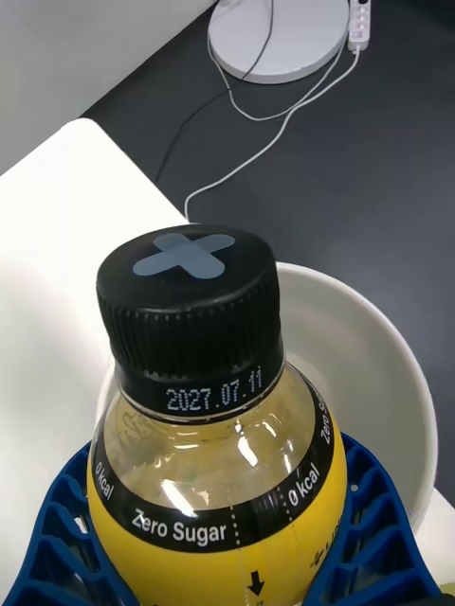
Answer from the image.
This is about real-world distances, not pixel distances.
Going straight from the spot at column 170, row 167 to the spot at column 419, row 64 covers 1.02 m.
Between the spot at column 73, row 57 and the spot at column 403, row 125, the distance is 1.24 m.
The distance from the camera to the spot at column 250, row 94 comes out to 1.48 m.
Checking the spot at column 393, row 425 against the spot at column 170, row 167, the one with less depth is the spot at column 393, row 425.
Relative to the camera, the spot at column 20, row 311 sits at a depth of 0.54 m.
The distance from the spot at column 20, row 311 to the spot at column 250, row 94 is 1.34 m.
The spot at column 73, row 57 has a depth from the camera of 1.38 m.
